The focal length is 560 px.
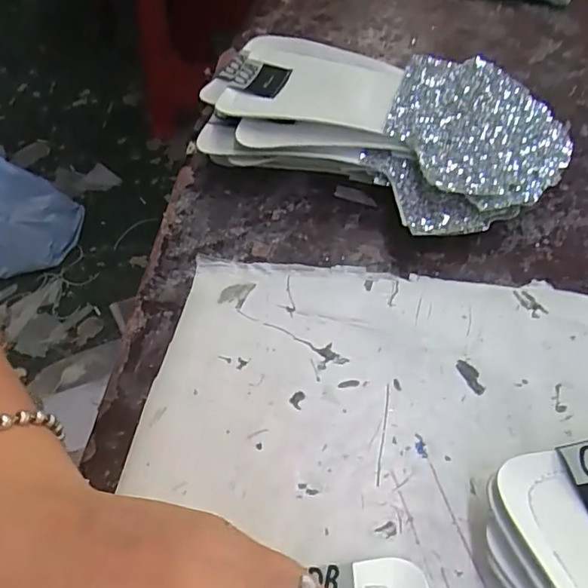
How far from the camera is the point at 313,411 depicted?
234mm

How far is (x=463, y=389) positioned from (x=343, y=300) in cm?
6.8

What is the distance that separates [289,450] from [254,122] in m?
0.19

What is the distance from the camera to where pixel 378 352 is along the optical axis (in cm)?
24.8

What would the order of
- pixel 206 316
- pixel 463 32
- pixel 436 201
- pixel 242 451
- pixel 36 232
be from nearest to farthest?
1. pixel 242 451
2. pixel 206 316
3. pixel 436 201
4. pixel 463 32
5. pixel 36 232

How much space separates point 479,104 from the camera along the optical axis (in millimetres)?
332

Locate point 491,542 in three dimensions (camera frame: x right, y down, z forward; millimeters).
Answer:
(66, 83, 188)

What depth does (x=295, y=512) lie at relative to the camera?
211 millimetres

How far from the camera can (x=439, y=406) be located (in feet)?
0.76

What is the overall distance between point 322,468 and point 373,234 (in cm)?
14.9

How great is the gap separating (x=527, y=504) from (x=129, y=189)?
1369mm

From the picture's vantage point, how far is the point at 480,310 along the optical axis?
25.9 cm

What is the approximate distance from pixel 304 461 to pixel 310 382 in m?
0.04

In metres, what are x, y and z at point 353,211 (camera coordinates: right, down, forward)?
(0.035, -0.049, 0.334)

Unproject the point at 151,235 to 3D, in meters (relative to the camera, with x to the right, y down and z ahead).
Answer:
(-0.344, -0.141, 1.347)

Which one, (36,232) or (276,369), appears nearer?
(276,369)

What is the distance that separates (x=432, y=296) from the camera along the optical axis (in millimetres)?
264

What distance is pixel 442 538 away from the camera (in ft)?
0.67

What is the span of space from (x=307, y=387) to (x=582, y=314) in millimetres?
130

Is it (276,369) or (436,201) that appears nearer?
(276,369)

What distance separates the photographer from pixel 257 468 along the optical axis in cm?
22.0

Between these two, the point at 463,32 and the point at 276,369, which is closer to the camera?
the point at 276,369

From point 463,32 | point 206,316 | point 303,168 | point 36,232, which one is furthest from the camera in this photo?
point 36,232
